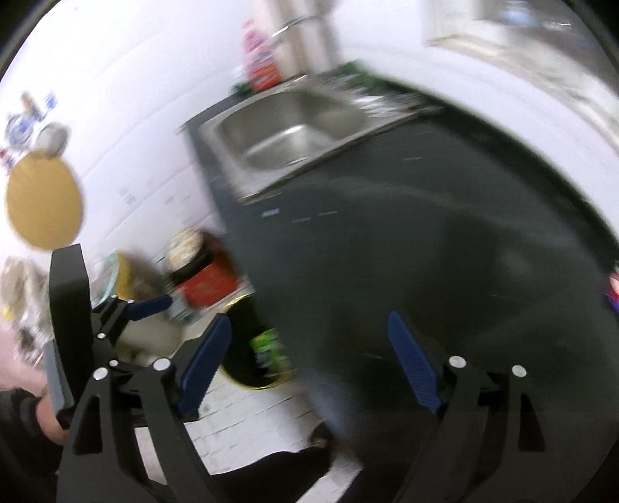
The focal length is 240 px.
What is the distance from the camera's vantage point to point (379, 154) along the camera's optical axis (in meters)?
0.371

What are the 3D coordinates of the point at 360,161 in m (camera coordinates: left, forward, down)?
(-0.082, 0.371, -0.154)

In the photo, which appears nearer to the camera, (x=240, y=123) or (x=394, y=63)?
(x=394, y=63)

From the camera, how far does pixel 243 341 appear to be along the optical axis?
2.233 feet

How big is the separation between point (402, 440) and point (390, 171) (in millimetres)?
362

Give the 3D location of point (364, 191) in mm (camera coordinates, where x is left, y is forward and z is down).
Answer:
(-77, 334, -91)

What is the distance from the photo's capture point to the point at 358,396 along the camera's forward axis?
0.202m

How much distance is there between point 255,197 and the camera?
376 millimetres

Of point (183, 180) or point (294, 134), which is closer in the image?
point (294, 134)

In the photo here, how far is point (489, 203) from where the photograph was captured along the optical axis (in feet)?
0.900

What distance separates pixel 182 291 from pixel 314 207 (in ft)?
3.121

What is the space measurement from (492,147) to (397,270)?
352 millimetres

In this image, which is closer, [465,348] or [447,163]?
[465,348]

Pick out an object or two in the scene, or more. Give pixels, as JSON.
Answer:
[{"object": "tap", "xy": [293, 23]}]

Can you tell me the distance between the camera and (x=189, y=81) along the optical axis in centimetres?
63.3

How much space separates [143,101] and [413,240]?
98.8 cm

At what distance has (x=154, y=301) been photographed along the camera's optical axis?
0.689 ft

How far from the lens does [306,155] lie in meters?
0.702
